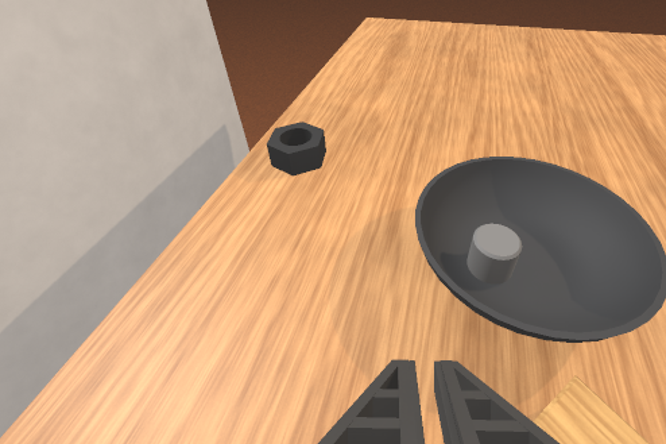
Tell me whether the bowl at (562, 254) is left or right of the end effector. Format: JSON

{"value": "right"}

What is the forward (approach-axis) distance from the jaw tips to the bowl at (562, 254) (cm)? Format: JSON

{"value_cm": 11}

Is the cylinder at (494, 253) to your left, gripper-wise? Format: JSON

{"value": false}

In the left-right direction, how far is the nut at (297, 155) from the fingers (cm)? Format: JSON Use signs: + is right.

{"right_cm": -8}

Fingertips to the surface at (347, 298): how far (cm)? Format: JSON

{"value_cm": 9}

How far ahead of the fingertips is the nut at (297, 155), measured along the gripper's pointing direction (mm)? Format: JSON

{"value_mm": 154}

